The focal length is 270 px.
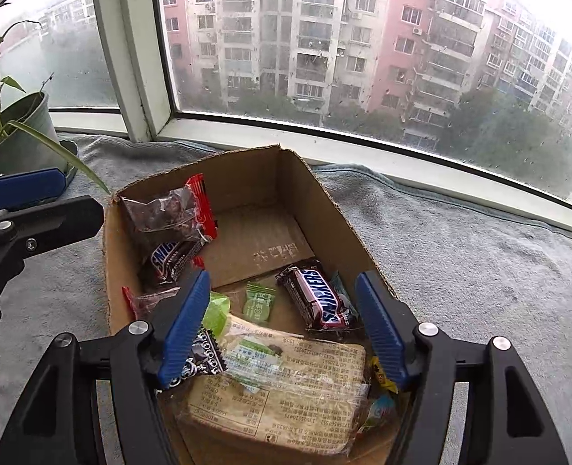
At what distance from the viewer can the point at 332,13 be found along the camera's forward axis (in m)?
0.199

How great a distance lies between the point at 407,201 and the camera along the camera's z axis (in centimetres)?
28.9

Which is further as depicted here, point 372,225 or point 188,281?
point 372,225

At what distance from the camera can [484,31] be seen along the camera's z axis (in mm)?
162

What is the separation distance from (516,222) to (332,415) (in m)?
0.341

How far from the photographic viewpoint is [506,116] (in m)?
0.227

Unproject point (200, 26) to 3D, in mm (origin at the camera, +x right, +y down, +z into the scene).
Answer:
(-94, -224, 229)

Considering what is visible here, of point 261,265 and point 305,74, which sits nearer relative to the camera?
point 261,265

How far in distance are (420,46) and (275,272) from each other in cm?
26.2

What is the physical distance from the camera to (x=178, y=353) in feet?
0.254

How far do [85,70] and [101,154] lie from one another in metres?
0.148

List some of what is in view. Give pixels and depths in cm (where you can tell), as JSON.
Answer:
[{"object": "green round-labelled candy", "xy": [260, 301], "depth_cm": 21.5}, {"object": "rain-spotted window", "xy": [368, 34]}, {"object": "yellow wrapper", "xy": [381, 372]}, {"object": "grey towel", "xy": [479, 261], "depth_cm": 24.8}, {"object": "red toothed seal", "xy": [202, 207], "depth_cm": 20.5}, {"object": "black-and-white wrapper", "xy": [206, 357], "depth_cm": 14.4}]

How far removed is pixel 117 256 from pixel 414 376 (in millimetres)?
202

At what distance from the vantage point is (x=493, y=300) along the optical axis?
220mm

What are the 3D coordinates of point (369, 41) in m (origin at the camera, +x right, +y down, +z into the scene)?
(0.085, -0.187, 0.214)

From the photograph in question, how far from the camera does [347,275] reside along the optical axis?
0.202 m

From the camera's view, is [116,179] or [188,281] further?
[116,179]

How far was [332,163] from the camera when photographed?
0.977ft
